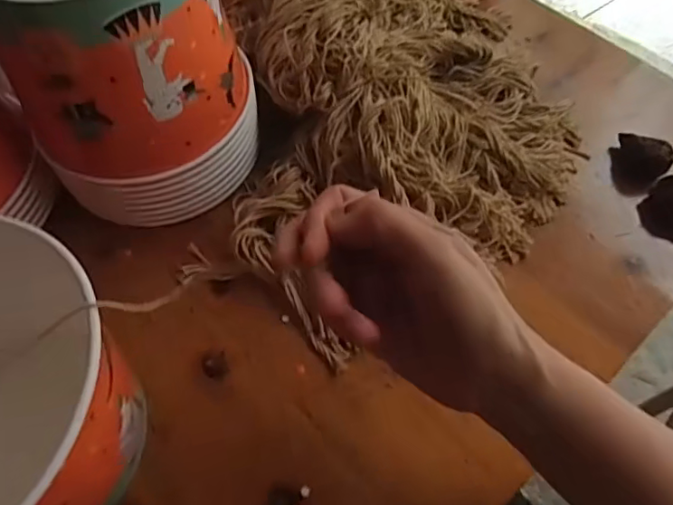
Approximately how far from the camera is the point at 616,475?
0.842ft

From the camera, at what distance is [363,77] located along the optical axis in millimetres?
403

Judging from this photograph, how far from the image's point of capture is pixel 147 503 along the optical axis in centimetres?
33.5

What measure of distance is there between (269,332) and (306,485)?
9.6 centimetres

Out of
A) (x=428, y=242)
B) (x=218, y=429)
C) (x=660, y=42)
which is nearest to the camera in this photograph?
(x=428, y=242)

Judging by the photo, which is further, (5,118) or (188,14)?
(5,118)

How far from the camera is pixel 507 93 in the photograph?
1.434ft

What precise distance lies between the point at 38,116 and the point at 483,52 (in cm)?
34.3

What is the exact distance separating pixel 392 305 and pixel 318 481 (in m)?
0.136

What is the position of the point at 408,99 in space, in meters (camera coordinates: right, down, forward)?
(0.053, -0.113, 0.395)

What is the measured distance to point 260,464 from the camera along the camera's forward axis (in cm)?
34.8

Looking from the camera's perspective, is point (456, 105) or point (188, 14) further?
point (456, 105)

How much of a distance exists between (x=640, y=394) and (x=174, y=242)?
97.9 centimetres

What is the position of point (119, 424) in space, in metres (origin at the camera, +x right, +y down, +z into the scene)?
(-0.113, 0.088, 0.297)

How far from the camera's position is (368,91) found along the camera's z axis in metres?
0.395

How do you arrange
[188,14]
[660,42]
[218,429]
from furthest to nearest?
[660,42] > [218,429] > [188,14]

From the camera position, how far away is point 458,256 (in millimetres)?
243

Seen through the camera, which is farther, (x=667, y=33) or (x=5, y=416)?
(x=667, y=33)

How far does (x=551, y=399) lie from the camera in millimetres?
250

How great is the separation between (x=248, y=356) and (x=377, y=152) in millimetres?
161

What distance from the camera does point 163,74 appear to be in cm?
31.3

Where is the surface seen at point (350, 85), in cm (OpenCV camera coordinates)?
(1.1, -12.5, 40.0)

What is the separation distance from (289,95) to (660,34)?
1657 millimetres
